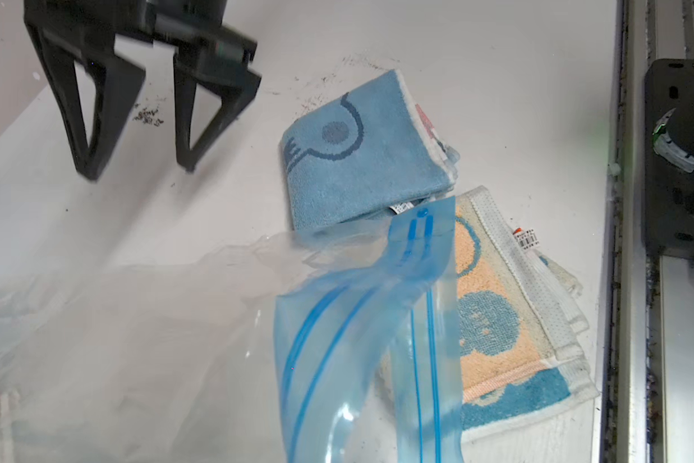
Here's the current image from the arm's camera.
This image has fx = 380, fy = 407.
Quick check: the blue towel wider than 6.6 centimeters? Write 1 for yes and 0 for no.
1
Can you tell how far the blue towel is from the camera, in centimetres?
Somewhere near 34.1 centimeters.
